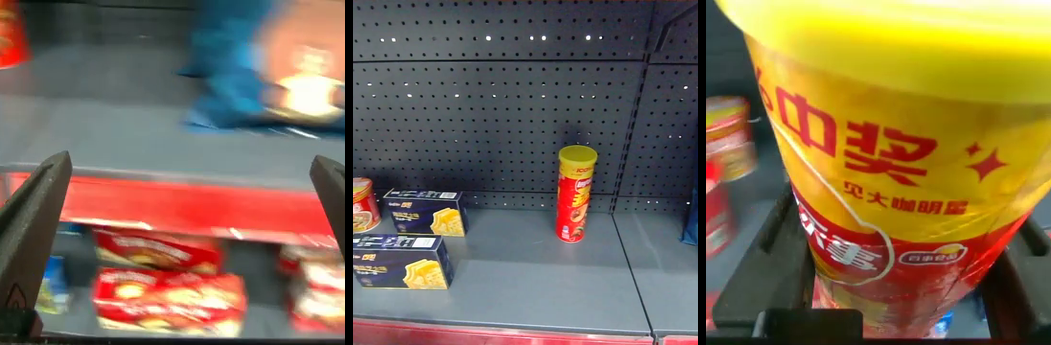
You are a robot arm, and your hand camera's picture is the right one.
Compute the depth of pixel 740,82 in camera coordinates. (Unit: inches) 19.1
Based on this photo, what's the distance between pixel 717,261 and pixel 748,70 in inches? 11.0
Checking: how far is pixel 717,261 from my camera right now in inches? 14.6
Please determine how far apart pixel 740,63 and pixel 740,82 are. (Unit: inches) 1.2
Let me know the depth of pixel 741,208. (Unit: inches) 17.0
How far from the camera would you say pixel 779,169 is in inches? 19.4
